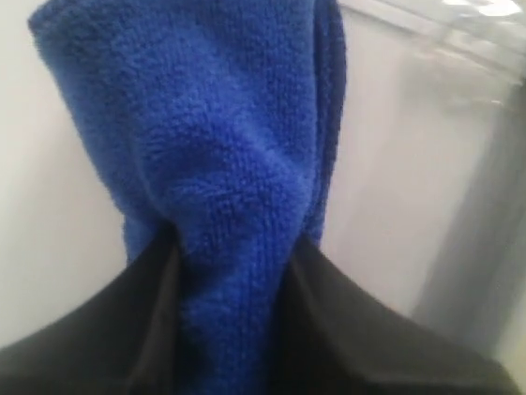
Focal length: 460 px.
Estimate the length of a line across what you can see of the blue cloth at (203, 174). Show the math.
Real span ≈ 6.3 cm
Opposite edges: (119, 209), (340, 118)
Apparent span = √((340 - 119)² + (209 - 118)²) = 239 px
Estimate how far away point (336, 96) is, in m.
0.124
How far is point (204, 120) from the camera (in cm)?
9.4
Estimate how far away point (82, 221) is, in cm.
14.9
